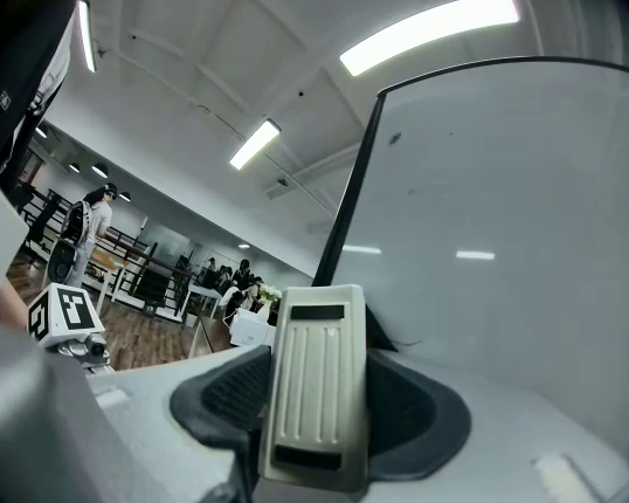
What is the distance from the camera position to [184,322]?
11.170ft

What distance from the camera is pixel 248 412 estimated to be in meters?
0.061

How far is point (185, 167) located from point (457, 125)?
479.2cm

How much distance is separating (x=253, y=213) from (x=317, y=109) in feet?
10.039

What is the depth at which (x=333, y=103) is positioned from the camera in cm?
214.5

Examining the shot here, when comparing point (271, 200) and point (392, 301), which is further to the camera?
point (271, 200)

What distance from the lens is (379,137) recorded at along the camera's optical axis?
0.221 m

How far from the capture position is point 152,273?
344.7 cm

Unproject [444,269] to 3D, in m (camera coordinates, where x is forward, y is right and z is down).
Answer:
(0.106, 0.090, 0.012)

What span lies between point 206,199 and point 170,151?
1.405 m

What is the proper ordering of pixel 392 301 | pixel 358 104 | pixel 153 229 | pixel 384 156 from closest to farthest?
pixel 392 301
pixel 384 156
pixel 358 104
pixel 153 229

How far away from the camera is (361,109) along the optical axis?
2041mm

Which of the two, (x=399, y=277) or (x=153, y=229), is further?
(x=153, y=229)

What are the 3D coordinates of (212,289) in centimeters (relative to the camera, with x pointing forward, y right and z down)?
(422.9, -269.9, 98.0)

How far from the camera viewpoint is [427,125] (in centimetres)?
17.8

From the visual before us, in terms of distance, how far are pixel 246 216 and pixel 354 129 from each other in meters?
3.331

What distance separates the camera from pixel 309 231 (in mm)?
5711

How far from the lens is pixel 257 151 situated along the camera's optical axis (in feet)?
7.732

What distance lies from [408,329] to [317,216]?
205.57 inches

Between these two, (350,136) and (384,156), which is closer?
(384,156)

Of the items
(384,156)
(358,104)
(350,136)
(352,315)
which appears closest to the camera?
(352,315)

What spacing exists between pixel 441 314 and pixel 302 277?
568.9cm

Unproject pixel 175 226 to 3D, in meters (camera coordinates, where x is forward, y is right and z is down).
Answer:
(4.178, -3.829, -0.732)
